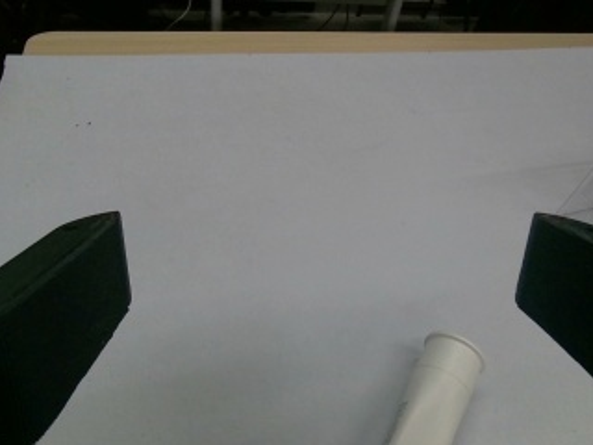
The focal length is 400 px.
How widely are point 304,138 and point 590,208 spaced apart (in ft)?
0.60

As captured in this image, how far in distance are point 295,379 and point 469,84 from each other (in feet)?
1.13

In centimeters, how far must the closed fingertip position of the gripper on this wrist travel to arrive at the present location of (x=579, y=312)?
5.9

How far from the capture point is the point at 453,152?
12.23 inches

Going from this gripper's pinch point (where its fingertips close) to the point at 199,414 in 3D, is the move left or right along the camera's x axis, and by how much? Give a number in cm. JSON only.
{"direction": "left", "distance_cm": 4.9}

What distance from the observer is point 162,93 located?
12.29 inches

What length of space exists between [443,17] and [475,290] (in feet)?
6.75

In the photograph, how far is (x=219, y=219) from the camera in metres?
0.23

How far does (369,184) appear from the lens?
0.27m

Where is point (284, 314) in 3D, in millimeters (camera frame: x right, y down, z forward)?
(-6, 45, 198)

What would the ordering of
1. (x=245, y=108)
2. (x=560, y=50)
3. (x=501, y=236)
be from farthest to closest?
(x=560, y=50), (x=245, y=108), (x=501, y=236)

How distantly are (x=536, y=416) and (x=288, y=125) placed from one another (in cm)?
23.5

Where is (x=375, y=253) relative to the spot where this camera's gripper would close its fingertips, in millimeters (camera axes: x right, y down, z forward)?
(35, 16, 121)

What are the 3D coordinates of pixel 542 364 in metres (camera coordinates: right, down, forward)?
(0.121, 0.070, 0.197)

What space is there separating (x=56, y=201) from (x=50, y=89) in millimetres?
121

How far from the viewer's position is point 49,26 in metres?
1.26

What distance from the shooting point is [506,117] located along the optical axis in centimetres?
36.0

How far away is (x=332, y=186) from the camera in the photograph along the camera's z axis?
0.27 meters

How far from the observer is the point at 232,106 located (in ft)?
1.03

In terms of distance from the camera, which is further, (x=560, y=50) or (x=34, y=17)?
(x=34, y=17)

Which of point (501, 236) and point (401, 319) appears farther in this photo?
point (501, 236)

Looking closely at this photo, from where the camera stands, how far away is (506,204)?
0.28 m

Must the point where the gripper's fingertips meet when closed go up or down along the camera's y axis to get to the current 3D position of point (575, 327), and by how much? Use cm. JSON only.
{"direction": "down", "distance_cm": 2.0}

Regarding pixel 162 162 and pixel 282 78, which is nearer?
pixel 162 162

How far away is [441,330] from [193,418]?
12.5 centimetres

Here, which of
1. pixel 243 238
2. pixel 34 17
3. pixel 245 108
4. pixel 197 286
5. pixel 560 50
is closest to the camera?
pixel 197 286

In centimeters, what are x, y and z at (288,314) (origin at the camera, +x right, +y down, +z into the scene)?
(-0.4, 4.5, 19.8)
